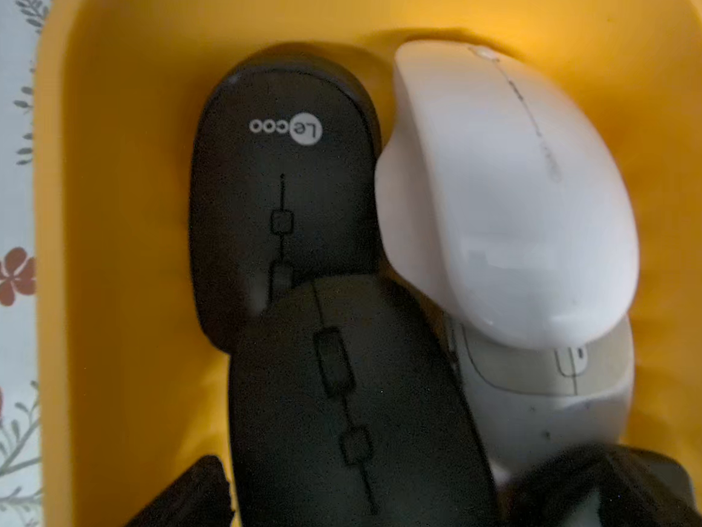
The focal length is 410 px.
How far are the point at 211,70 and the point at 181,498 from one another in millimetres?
107

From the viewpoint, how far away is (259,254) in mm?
121

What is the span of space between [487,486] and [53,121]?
0.378ft

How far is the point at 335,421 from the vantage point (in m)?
0.092

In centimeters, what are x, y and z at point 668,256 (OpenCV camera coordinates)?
(9.2, -0.2, 10.6)

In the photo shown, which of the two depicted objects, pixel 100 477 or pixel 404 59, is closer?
pixel 100 477

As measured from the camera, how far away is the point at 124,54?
0.104m

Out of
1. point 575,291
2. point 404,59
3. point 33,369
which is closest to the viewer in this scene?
point 575,291

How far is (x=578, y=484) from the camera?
9.7 centimetres

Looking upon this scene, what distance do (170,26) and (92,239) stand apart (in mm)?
56

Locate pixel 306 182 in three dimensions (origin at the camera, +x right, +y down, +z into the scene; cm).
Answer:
(-1.2, -2.2, 12.0)

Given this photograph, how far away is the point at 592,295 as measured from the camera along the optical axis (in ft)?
0.289

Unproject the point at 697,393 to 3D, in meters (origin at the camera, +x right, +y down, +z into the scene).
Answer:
(0.097, 0.034, 0.102)

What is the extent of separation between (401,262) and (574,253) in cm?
4.3

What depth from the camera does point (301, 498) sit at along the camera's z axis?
8.8cm

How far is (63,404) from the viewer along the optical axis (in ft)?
0.278

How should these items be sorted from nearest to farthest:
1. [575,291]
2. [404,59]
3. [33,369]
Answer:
[575,291] → [404,59] → [33,369]

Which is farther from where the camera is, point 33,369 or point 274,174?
point 33,369

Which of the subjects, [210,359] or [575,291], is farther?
[210,359]

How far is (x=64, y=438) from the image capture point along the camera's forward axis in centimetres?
8.4

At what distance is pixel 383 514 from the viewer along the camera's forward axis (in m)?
0.086

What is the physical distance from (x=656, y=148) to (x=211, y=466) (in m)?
0.139

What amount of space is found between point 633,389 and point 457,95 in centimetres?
10.5
